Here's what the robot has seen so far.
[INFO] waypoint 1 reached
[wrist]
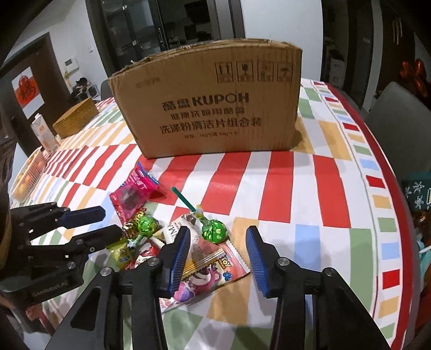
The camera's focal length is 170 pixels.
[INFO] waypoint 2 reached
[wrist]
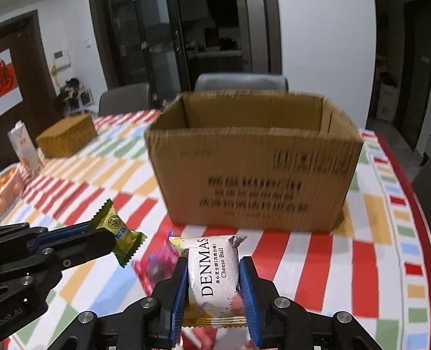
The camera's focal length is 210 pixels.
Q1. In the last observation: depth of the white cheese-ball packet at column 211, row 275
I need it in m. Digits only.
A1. 0.098

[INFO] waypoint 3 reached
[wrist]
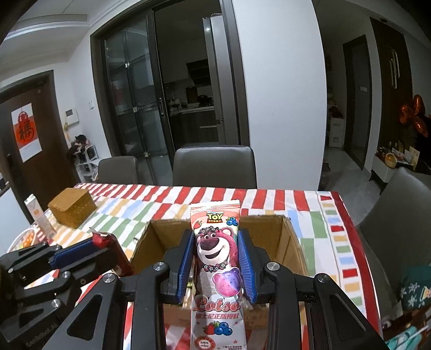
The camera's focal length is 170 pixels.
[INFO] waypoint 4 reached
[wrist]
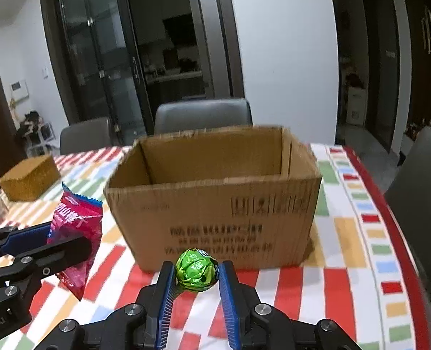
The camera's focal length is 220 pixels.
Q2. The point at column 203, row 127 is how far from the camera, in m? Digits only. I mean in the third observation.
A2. 3.384

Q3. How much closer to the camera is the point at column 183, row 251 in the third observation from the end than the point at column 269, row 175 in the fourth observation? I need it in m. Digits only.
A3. 0.253

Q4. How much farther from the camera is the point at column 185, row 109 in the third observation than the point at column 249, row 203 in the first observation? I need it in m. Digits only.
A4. 3.155

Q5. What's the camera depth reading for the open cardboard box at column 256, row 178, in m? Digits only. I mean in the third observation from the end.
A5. 0.223

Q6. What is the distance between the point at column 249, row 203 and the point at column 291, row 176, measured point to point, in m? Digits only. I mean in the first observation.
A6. 0.070

